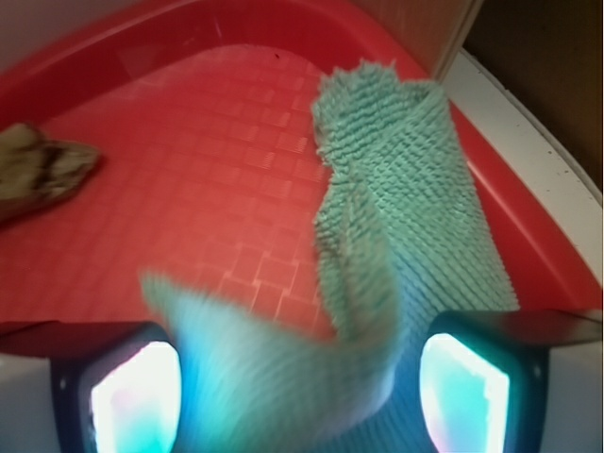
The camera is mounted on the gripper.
- For the spot at pixel column 335, row 310 and the spot at pixel column 206, row 132, whose distance to the camera is larger? Return JSON.
- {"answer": "spot at pixel column 206, row 132"}
- Estimate how far from the lens the spot at pixel column 559, row 293 is. Answer in cm. Return JSON.
- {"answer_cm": 6.7}
- Find the distance between the spot at pixel column 360, row 436 and the camera. Answer in cm. Return JSON.
- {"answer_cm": 6.7}
- how far is it the spot at pixel column 559, row 293 to the spot at pixel column 206, row 132
Answer in cm. Return JSON.
- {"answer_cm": 10.7}
- How far off is the spot at pixel column 581, row 41 from whoever took this picture (cm)? Return JSON.
- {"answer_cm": 8.1}
